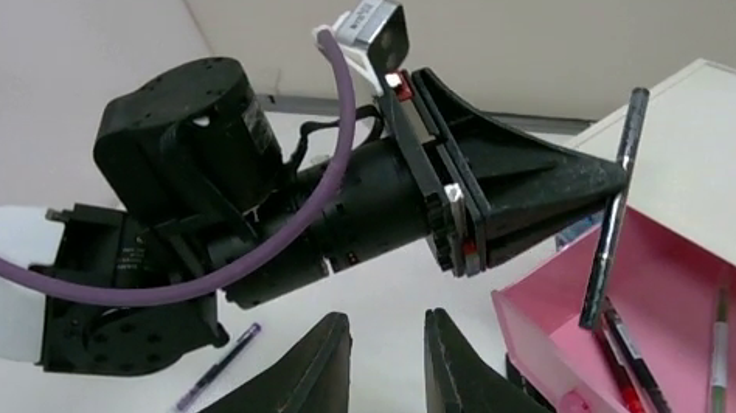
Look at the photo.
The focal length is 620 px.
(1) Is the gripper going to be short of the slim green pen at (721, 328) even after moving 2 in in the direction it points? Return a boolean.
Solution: true
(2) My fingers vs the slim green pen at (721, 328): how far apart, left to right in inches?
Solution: 8.2 in right
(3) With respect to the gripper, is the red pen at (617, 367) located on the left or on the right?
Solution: right
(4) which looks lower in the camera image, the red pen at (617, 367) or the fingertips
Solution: the red pen at (617, 367)
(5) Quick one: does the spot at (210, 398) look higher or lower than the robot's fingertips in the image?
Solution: lower
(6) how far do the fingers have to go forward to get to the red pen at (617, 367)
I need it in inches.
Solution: 4.3 in
